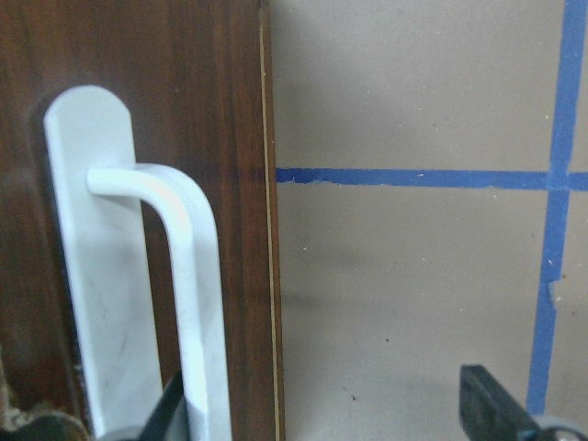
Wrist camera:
The gripper is lined up with the white handle at (x=88, y=130) once it moves 68mm to the left and 87mm up.
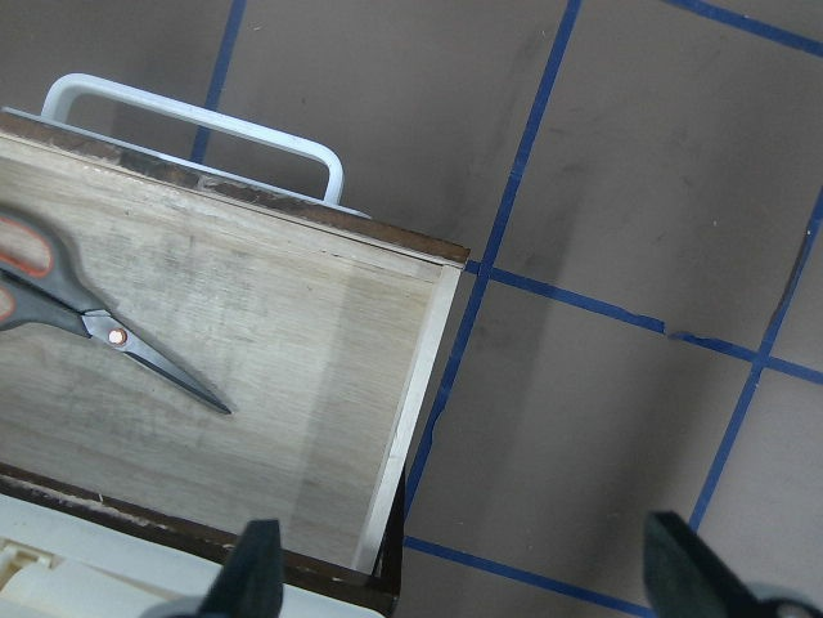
The gripper is lined up with the white handle once it moves 199mm to the left and 166mm up.
